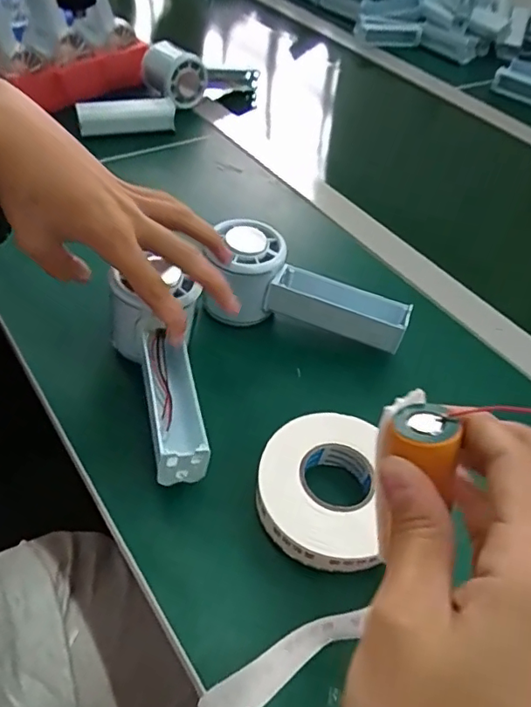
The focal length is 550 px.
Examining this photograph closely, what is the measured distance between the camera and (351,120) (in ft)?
3.347

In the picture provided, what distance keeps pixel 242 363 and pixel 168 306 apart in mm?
89

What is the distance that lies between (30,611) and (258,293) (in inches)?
11.40

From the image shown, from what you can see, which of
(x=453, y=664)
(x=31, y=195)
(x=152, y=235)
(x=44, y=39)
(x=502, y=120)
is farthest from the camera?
(x=502, y=120)

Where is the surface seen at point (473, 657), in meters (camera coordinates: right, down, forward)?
(0.049, 0.071, 0.127)

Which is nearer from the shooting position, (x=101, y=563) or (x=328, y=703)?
(x=328, y=703)

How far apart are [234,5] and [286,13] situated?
105mm

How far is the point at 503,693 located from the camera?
0.396 feet

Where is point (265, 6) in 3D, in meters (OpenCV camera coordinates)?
(-0.001, -0.611, 0.962)

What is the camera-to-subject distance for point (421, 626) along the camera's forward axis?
0.445ft

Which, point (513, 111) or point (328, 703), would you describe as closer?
point (328, 703)

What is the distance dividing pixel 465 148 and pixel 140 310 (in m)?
0.709

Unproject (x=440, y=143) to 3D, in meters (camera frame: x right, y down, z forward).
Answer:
(0.285, -0.341, 0.887)

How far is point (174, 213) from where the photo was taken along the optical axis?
0.331 m

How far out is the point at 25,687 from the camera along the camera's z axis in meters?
0.357

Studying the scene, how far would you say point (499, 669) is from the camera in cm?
12.4

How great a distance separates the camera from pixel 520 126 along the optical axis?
2.388 ft

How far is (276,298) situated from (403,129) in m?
0.680

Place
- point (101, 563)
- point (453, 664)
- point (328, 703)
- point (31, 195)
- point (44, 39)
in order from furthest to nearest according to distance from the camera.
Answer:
1. point (44, 39)
2. point (101, 563)
3. point (31, 195)
4. point (328, 703)
5. point (453, 664)

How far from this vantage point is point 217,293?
0.327 m

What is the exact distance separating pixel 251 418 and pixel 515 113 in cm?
65.7

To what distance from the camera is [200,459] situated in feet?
0.944

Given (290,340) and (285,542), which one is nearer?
(285,542)
